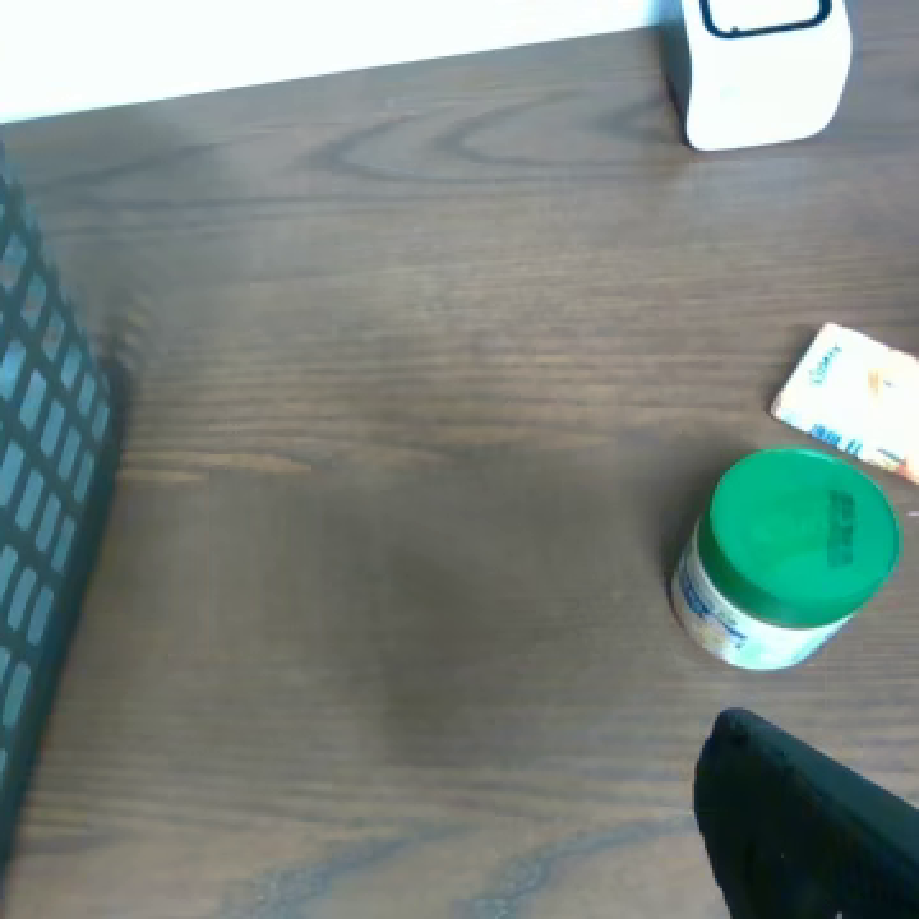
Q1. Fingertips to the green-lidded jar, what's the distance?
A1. About 10.5 inches.

